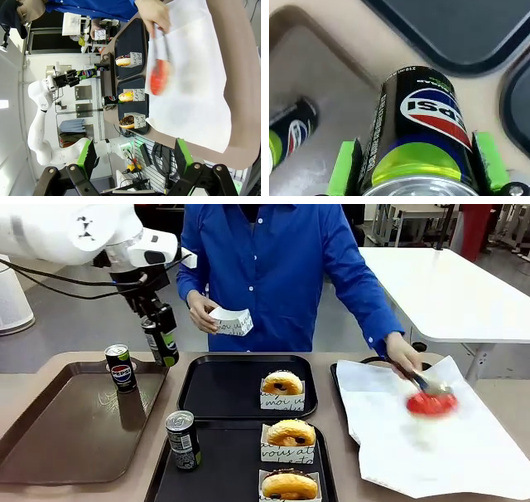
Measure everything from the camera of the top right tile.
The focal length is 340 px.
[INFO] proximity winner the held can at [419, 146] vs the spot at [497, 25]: held can at [419, 146]
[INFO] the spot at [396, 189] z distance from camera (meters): 0.106
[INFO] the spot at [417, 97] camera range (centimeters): 15.6
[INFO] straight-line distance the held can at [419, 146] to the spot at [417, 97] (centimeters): 4.0
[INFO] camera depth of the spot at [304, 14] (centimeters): 33.1
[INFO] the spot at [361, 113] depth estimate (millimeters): 372
